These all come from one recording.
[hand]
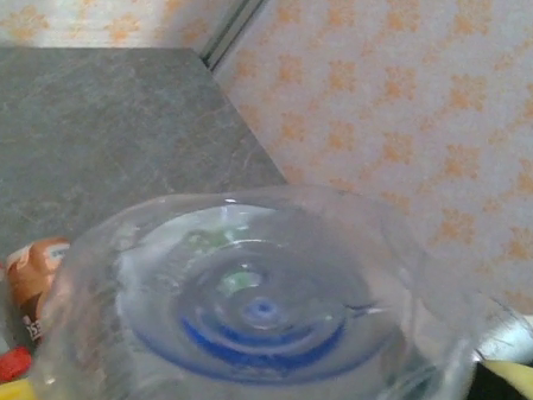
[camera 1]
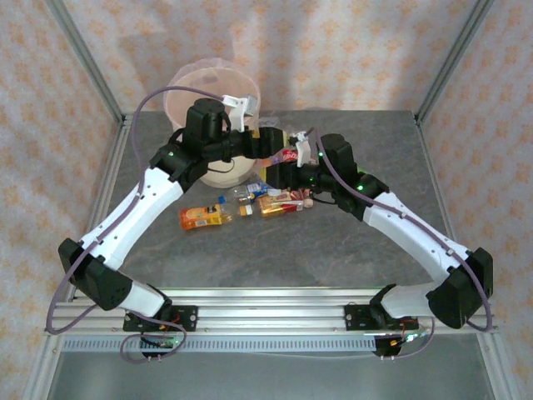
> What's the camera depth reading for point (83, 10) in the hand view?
Depth: 599 millimeters.
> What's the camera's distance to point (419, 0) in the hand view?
It's about 634 millimeters away.
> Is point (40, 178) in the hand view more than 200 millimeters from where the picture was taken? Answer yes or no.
yes
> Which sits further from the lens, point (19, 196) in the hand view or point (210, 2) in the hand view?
Point (210, 2) in the hand view lies farther out.
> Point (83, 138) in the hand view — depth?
Its depth is about 563 millimeters.
